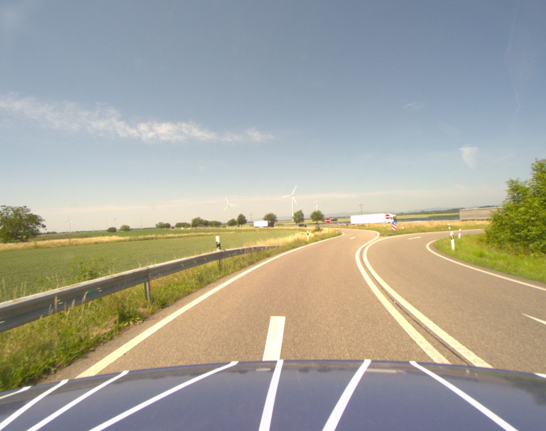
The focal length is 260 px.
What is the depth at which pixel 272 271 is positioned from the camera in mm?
9471

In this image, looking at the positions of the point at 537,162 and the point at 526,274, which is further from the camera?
the point at 537,162

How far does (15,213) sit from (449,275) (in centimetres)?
9945

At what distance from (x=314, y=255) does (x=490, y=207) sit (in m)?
71.4

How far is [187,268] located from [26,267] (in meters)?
32.4

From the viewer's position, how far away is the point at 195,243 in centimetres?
4902

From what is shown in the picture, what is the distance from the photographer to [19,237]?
241ft

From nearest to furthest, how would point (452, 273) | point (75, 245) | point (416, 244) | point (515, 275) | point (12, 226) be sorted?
point (515, 275) → point (452, 273) → point (416, 244) → point (75, 245) → point (12, 226)

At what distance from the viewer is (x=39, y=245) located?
54.8 metres

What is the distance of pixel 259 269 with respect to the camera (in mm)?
10072

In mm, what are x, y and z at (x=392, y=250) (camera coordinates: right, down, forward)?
(7830, 2321, 16505)

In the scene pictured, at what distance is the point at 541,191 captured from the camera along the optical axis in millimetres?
11326

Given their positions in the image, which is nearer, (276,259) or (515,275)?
(515,275)

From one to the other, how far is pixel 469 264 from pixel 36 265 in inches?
1558

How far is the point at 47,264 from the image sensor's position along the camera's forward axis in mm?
29746

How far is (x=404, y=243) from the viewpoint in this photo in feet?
72.9

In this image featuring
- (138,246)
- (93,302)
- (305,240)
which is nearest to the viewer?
(93,302)

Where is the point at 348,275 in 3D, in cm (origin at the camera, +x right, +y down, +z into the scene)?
(256, 203, 852)

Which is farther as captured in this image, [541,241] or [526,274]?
[541,241]

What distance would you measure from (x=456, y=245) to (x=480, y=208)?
199 feet

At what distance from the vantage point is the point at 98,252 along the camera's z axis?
130 ft

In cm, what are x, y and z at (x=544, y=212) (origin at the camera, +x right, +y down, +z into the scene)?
(1229, -13, 1131)

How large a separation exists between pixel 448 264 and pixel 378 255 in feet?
11.7
